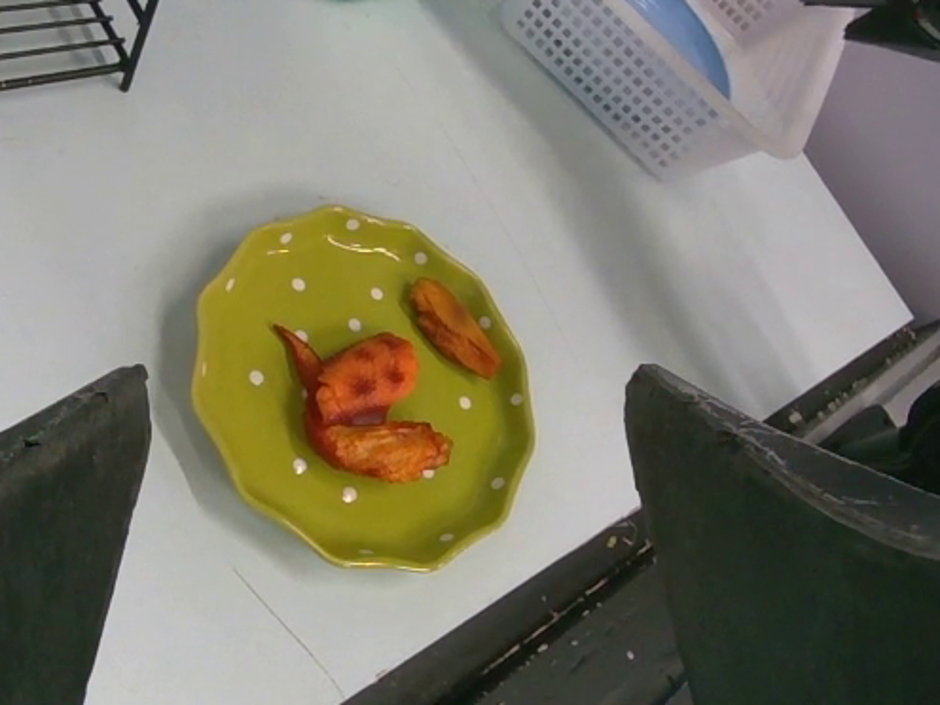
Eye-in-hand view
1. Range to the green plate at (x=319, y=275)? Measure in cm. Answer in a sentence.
The green plate at (x=319, y=275) has a depth from the camera of 44.8cm.
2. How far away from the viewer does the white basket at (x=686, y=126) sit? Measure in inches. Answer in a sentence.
The white basket at (x=686, y=126) is at a depth of 23.2in.
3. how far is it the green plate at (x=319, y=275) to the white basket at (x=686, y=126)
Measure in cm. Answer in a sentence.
The green plate at (x=319, y=275) and the white basket at (x=686, y=126) are 30.9cm apart.
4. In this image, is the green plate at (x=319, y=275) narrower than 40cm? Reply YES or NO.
YES
